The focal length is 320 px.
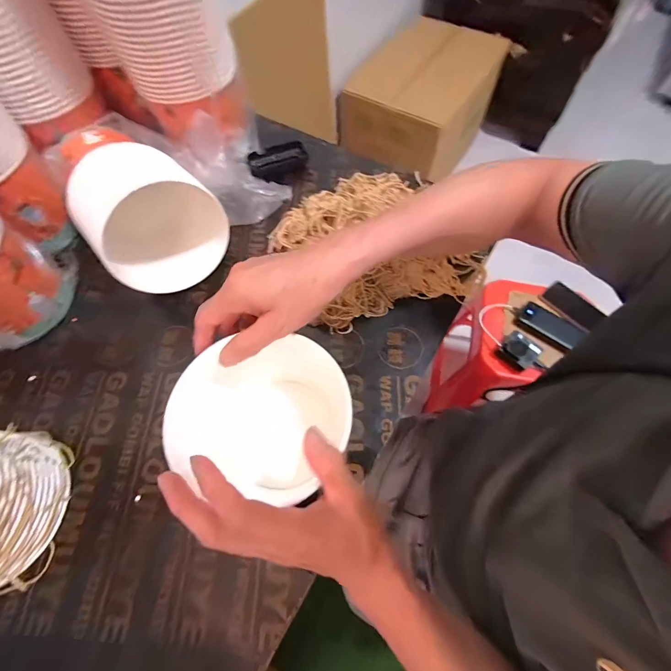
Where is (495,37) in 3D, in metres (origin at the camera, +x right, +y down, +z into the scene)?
(0.699, -1.304, 1.409)

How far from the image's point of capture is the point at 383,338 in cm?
46.0

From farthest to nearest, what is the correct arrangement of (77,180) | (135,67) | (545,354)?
(545,354), (135,67), (77,180)

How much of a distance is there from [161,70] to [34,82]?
0.175 metres

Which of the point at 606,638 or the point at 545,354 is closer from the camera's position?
the point at 606,638

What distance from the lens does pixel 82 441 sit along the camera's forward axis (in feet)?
1.362

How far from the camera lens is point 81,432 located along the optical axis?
0.420 meters

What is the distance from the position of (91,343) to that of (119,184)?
229 mm

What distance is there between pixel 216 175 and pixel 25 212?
0.949 ft

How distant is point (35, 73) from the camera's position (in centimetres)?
45.2

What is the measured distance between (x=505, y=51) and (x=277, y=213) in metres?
1.616

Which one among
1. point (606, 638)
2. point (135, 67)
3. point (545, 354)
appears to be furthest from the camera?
point (545, 354)

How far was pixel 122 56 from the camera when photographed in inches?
17.91

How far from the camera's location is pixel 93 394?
44.1 centimetres

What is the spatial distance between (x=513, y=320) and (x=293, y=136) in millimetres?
669

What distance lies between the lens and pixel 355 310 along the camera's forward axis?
0.432 m

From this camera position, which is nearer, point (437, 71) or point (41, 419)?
point (41, 419)

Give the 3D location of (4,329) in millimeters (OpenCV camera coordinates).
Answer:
(-449, -8, 437)

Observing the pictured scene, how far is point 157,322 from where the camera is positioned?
484 millimetres

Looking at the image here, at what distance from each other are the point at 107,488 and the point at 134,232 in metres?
0.359

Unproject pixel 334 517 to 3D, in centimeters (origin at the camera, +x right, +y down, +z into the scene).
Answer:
(-0.1, 14.0, 24.6)

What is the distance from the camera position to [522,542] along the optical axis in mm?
297

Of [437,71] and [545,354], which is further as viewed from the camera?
[437,71]
